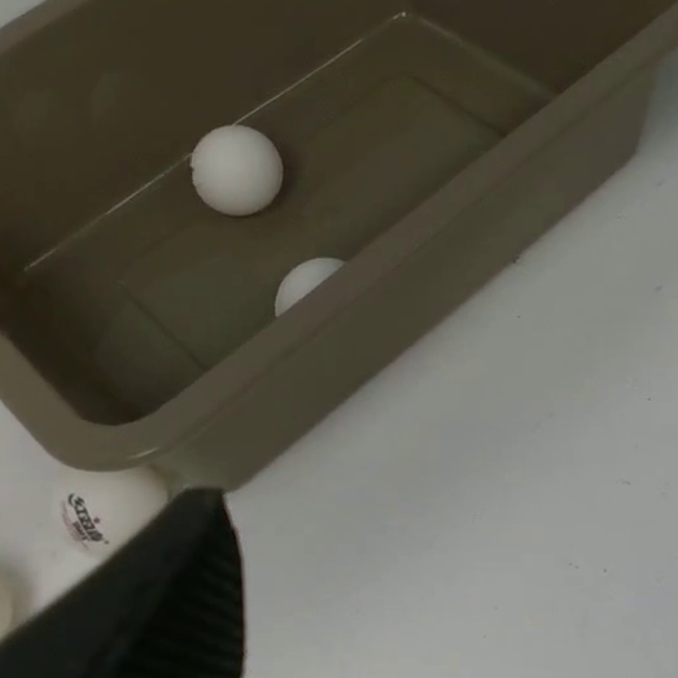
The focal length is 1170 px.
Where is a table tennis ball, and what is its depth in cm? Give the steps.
Position in the image: (236, 165)
Edge pixels: (191, 171), (281, 171)
Size in pixels = 281 - 191 = 90 px
True size ~ 4.0 cm
Depth = focal length * true size / size in pixels = 1170 * 4.0 / 90 = 52.0 cm
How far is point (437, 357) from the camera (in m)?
0.475
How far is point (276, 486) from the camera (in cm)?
44.1
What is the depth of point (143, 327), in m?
0.496
